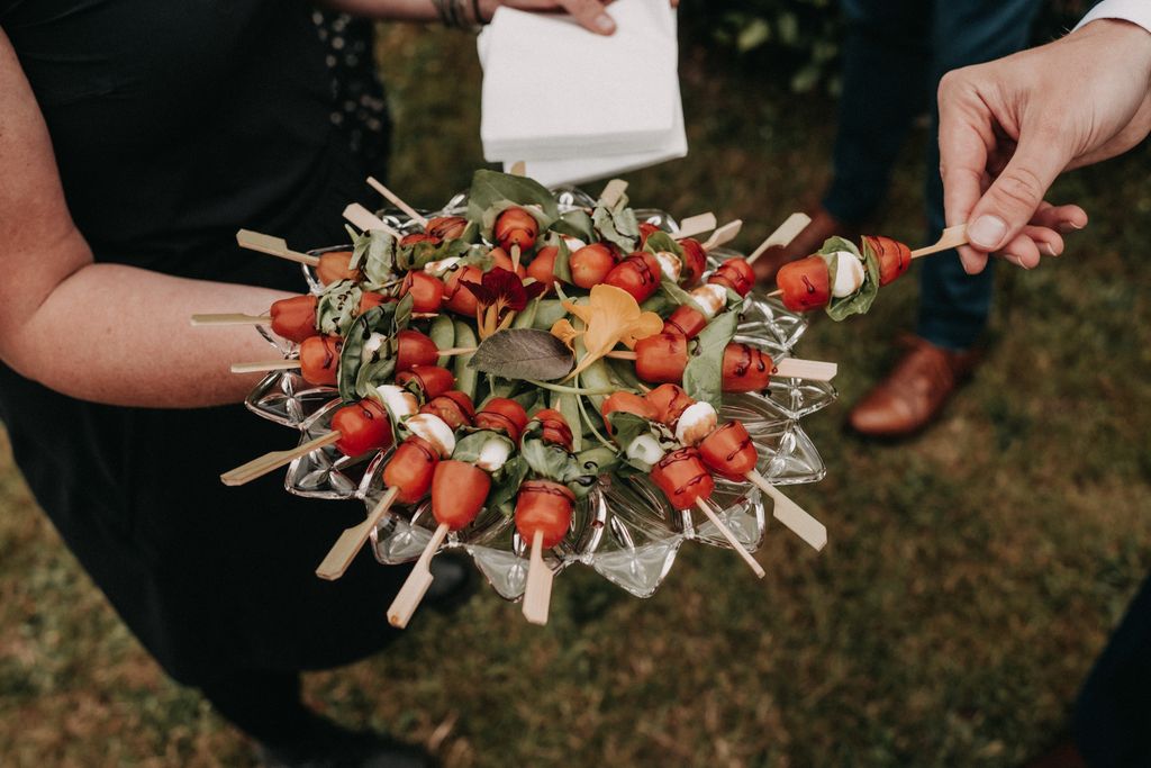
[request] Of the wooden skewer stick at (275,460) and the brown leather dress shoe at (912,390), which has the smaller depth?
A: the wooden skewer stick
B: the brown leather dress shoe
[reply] A
